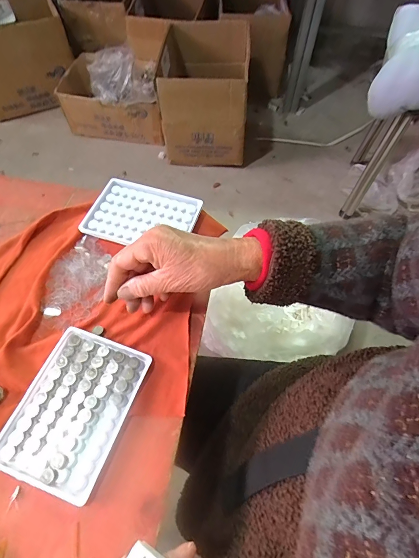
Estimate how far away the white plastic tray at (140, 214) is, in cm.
42.4
